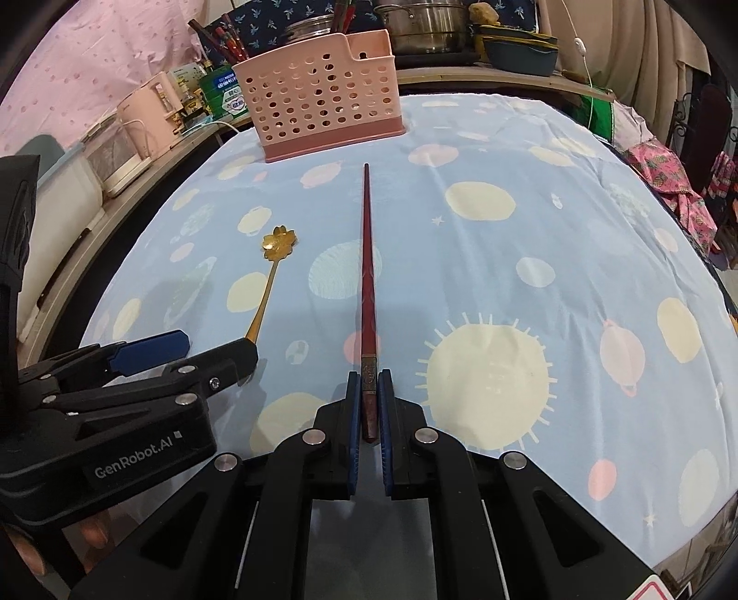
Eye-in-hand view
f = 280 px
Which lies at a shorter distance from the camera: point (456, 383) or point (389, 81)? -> point (456, 383)
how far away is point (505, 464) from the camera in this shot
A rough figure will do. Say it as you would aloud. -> sixty millimetres
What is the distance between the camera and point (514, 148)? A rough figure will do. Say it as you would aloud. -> two hundred thirty-three millimetres
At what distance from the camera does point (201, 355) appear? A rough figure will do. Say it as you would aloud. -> one hundred six millimetres
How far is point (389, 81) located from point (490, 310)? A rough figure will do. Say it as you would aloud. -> two hundred eighty-seven millimetres
